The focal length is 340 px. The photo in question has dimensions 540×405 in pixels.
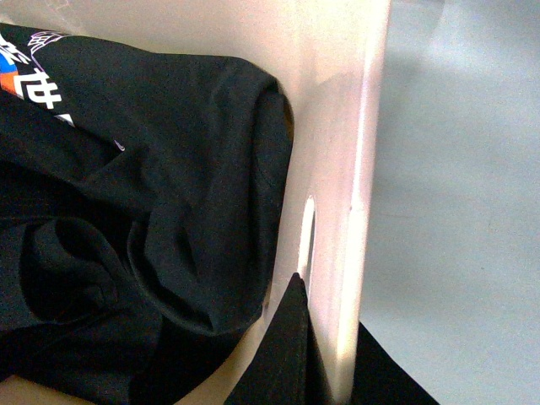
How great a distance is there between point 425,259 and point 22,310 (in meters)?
0.37

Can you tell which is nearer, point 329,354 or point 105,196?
point 329,354

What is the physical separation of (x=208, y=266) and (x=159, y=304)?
0.137 ft

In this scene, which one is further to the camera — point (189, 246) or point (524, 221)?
point (524, 221)

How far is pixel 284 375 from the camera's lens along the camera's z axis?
6.0 cm

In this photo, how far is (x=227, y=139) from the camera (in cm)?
19.5

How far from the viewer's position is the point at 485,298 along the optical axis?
0.38 metres

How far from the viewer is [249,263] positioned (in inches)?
7.47

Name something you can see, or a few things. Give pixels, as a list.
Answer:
- slot handle cut-out [305, 240]

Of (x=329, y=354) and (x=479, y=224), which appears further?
(x=479, y=224)

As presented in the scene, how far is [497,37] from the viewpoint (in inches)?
14.98

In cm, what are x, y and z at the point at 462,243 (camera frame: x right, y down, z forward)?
(21.8, 4.2, 37.7)

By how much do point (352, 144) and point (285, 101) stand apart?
0.446 feet

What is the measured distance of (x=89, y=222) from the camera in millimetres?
237

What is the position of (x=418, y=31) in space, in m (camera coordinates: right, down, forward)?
(0.169, -0.200, 0.381)

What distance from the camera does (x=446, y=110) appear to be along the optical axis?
1.245 ft

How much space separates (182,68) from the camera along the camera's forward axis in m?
0.20

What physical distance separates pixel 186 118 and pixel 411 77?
29.0 centimetres
